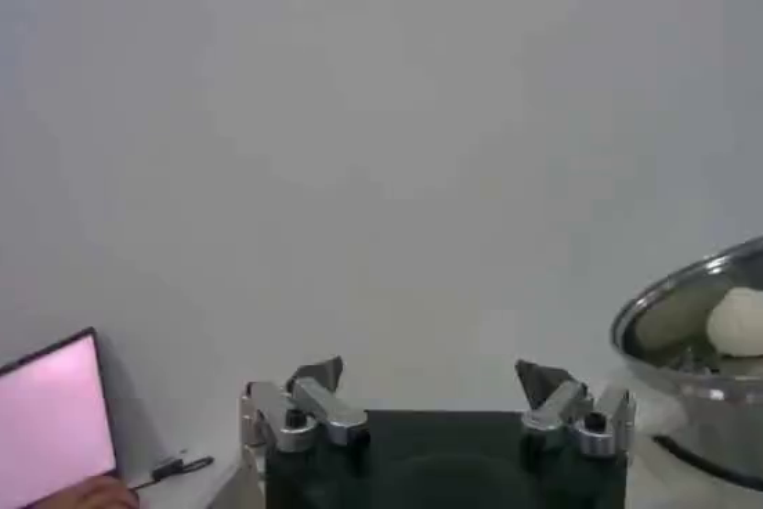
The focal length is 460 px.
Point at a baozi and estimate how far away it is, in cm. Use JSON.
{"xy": [756, 321], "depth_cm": 39.3}
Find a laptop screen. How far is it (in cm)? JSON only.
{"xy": [40, 430], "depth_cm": 72.8}
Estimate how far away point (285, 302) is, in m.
0.689
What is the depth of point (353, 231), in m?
0.661
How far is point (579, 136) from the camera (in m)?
0.606
